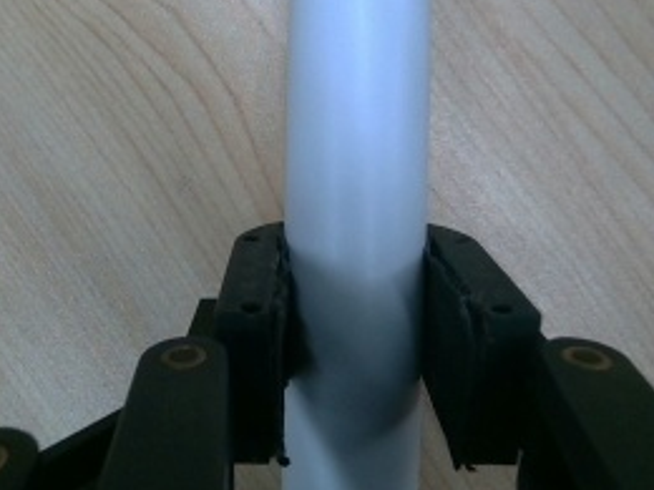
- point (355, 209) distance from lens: 8.3 cm
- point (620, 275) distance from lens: 11.2 cm
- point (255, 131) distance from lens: 10.9 cm
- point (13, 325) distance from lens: 11.2 cm
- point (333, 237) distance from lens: 8.3 cm
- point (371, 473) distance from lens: 8.8 cm
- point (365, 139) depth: 8.1 cm
